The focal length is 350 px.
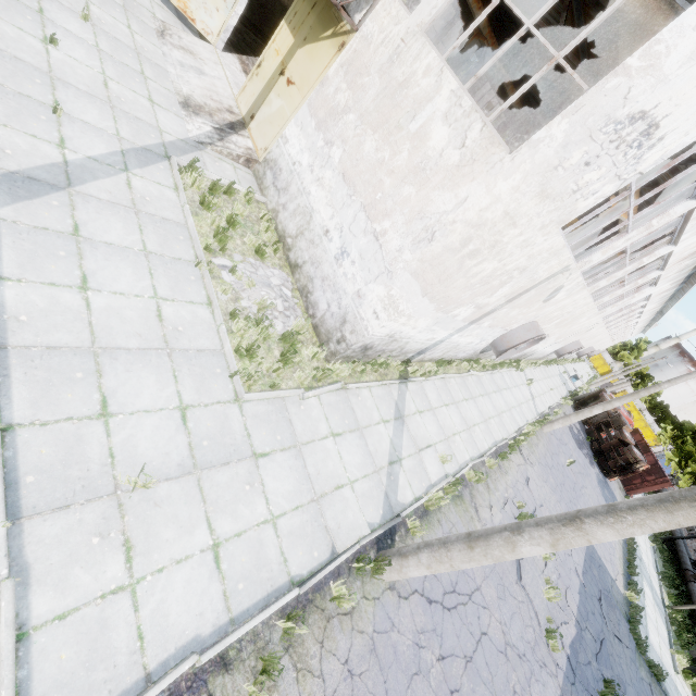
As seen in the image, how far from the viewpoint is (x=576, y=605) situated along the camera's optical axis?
11742 millimetres

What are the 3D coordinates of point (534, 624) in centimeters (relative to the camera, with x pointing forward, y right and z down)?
(935, 501, 744)

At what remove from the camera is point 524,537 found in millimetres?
4992

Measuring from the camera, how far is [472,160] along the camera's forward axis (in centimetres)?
639

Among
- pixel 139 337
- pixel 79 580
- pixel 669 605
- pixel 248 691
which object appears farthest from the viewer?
pixel 669 605

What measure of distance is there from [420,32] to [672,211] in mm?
7056

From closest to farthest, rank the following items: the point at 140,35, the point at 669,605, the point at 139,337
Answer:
the point at 139,337 → the point at 140,35 → the point at 669,605

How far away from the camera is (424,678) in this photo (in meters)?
6.05

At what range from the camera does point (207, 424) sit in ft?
18.0

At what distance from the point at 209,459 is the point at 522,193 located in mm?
6627

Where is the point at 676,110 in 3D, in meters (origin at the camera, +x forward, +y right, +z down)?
(4.70, 4.44, -3.21)

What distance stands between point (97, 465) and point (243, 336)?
3232 millimetres

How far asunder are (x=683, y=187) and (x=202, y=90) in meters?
12.5

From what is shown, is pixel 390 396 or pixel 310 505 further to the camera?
pixel 390 396

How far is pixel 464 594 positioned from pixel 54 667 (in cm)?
761

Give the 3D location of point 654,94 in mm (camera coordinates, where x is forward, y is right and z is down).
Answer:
(4848, 4264, -3537)

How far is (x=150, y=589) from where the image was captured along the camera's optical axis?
3994mm

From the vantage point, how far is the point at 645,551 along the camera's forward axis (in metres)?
23.4

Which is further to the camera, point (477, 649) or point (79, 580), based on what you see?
point (477, 649)

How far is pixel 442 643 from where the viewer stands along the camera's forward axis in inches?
265

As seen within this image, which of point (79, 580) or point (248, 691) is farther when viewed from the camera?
point (248, 691)

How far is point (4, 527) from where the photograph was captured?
333 cm

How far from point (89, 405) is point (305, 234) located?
625 centimetres
